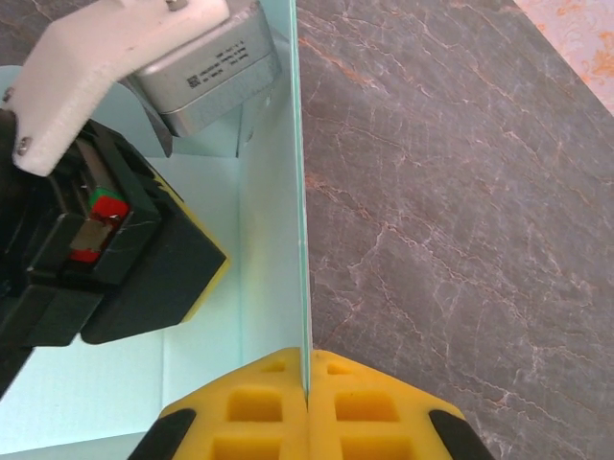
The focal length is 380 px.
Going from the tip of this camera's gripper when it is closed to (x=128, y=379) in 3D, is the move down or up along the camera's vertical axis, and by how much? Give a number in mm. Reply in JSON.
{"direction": "down", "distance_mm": 34}

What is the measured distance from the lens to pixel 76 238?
0.094m

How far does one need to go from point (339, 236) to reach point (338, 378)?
16.7 cm

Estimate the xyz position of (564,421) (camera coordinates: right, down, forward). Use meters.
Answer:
(0.179, 0.138, 0.263)

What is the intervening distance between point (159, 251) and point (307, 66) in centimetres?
19.3

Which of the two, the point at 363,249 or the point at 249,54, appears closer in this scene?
the point at 249,54

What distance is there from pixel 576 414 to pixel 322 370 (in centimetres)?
28.8

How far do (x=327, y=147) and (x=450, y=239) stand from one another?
111 mm

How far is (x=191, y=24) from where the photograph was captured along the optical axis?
0.099 meters

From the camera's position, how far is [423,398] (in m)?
0.067

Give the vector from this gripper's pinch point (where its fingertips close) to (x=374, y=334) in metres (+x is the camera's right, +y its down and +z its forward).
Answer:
(0.038, 0.031, 0.135)

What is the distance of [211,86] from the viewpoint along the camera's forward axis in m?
0.113

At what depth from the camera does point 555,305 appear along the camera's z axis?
0.957ft

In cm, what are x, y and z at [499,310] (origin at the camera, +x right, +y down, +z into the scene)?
(13.6, 6.0, 27.0)

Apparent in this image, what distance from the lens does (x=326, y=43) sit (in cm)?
28.1

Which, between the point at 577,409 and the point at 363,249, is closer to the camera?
the point at 363,249

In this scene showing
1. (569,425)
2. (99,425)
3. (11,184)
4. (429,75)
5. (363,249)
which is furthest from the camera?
(429,75)

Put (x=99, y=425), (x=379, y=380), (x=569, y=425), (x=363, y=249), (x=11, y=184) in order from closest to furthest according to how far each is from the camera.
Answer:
(x=379, y=380)
(x=11, y=184)
(x=99, y=425)
(x=363, y=249)
(x=569, y=425)

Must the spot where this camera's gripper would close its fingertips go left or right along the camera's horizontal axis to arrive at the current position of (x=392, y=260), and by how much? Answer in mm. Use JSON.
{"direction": "right", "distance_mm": 54}

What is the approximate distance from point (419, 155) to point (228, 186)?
0.151m

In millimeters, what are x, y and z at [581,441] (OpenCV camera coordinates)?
(191, 152, 263)

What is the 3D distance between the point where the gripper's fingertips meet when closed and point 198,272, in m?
0.072

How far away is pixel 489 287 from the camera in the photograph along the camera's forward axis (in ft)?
0.893

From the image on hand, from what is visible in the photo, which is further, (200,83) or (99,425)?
(99,425)

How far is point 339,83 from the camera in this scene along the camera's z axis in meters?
0.274

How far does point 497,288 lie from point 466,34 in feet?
0.780

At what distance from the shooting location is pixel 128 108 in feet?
0.561
